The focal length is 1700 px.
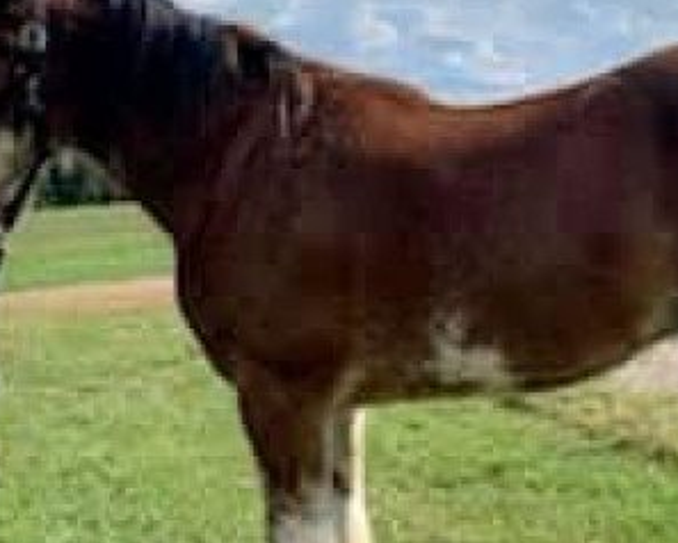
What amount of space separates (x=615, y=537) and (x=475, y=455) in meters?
2.16

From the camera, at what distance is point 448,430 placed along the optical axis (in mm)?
10028

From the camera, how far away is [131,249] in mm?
32603

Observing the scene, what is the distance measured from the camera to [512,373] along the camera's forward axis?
4547mm

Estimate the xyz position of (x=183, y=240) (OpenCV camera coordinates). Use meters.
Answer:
(-0.43, -0.09, 4.78)

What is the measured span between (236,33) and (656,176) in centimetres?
128

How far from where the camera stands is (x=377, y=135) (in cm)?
464

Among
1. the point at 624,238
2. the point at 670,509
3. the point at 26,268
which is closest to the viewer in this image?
the point at 624,238

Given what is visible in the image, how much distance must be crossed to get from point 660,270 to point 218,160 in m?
1.26

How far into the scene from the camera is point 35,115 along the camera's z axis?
4.79 m

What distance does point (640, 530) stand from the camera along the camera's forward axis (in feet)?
23.2

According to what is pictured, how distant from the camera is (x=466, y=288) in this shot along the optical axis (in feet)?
14.6

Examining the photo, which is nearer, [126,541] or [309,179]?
[309,179]

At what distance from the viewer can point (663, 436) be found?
912cm

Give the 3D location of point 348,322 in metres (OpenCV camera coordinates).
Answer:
(0.02, 0.14, 4.52)

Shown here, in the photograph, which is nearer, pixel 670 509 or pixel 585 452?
pixel 670 509

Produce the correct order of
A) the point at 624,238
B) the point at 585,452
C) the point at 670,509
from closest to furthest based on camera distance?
the point at 624,238 → the point at 670,509 → the point at 585,452

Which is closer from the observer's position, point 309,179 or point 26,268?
point 309,179

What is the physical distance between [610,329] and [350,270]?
2.31 ft

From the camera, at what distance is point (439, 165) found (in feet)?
14.9

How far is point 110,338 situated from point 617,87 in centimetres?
1220

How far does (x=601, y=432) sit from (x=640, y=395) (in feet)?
3.49

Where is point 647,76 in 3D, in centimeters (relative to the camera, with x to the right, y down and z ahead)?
(82, -52, 447)
